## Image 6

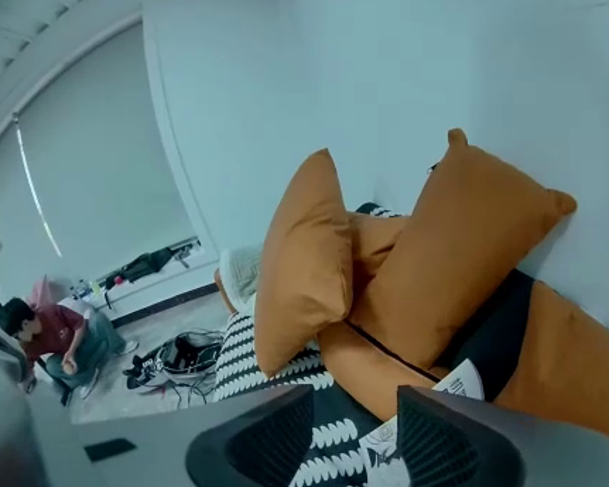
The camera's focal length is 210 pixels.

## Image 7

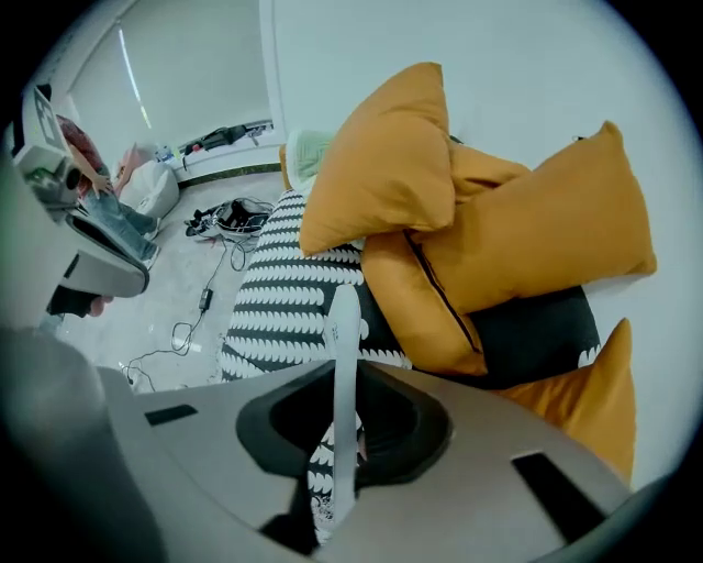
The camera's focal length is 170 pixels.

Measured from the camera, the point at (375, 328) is 366 mm away.
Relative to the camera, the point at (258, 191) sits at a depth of 1294 mm.
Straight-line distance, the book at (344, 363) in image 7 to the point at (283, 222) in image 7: 553 mm.
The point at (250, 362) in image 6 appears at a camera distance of 563 mm.
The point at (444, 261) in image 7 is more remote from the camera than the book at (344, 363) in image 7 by 141 mm.
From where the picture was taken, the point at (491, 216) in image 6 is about 190 mm away.
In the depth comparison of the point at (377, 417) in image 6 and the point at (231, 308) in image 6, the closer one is the point at (377, 417) in image 6.
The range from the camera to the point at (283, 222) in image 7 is 538 mm.
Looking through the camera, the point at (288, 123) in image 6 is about 1529 mm away.
